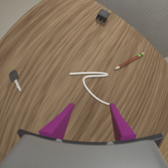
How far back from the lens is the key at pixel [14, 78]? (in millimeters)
I'd say 211 millimeters.
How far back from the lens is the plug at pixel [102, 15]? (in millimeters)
I'd say 233 millimeters.
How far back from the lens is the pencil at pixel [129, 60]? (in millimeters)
I'd say 256 millimeters.
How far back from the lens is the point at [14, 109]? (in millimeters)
I'd say 209 millimeters.
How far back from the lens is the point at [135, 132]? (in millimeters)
I'd say 254 millimeters.
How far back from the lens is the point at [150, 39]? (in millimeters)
I'd say 505 millimeters.
